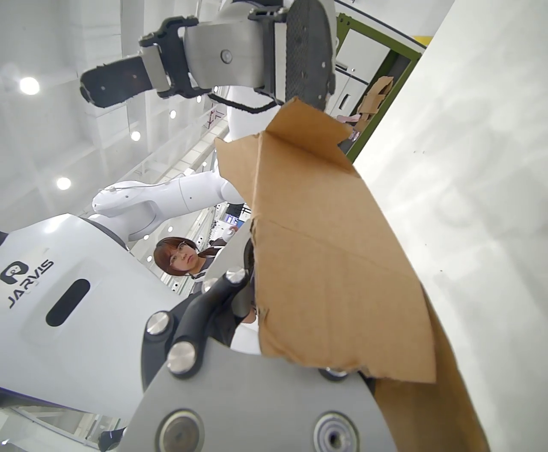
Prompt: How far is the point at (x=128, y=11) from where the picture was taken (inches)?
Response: approximately 125.7 inches

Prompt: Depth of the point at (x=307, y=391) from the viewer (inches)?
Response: approximately 1.9 inches

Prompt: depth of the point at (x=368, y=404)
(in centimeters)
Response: approximately 4.5 centimeters

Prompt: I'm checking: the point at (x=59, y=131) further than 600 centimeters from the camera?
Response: no

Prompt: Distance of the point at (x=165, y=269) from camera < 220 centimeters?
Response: yes

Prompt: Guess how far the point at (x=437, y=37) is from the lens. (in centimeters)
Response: approximately 35.5 centimeters

